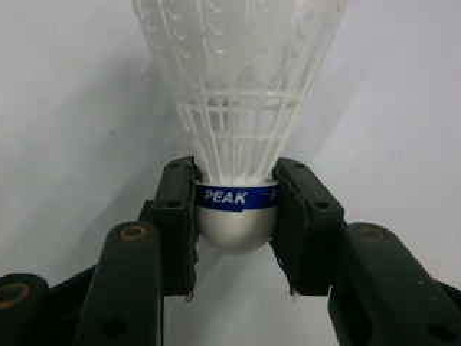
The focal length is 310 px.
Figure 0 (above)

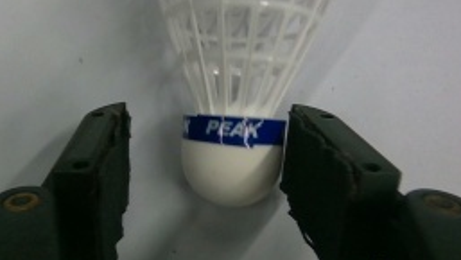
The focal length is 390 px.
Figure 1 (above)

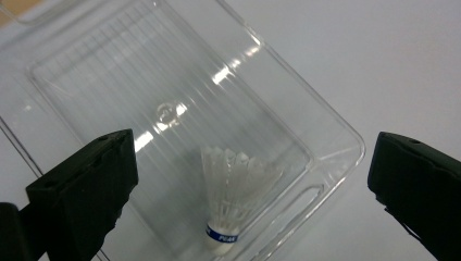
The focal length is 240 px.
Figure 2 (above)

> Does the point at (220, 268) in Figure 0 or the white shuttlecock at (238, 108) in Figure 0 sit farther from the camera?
point at (220, 268) in Figure 0
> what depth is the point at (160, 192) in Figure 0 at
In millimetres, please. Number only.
83
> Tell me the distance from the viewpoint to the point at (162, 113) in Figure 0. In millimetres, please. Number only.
133
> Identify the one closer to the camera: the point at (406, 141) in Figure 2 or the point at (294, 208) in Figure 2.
point at (406, 141) in Figure 2
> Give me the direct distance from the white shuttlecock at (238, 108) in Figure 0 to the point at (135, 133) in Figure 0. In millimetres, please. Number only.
66
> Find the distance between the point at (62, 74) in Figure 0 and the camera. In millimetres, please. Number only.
129
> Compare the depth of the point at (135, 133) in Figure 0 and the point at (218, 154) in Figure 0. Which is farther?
point at (135, 133) in Figure 0
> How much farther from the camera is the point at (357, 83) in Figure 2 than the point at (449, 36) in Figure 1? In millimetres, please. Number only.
95
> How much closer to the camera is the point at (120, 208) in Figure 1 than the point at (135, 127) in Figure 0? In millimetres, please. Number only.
47
